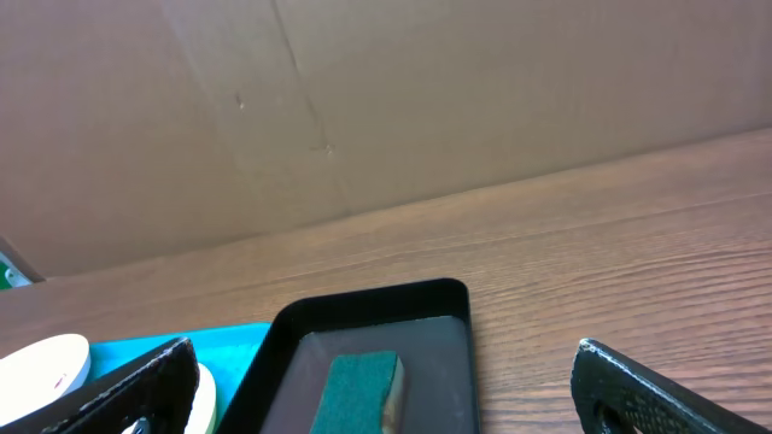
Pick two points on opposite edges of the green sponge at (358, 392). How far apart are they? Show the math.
Actual span ≈ 5.8 cm
Edge pixels: (323, 392), (402, 392)
Span in pixels = 402 − 323 = 79 px
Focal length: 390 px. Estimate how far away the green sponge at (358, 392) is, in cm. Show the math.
Distance = focal length × actual span / span in pixels = 390 × 5.8 / 79 = 28.6 cm
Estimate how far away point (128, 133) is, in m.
0.629
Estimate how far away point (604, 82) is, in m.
0.523
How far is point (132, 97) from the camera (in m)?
0.598
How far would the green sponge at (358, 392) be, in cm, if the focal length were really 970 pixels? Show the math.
Distance = focal length × actual span / span in pixels = 970 × 5.8 / 79 = 71.2 cm
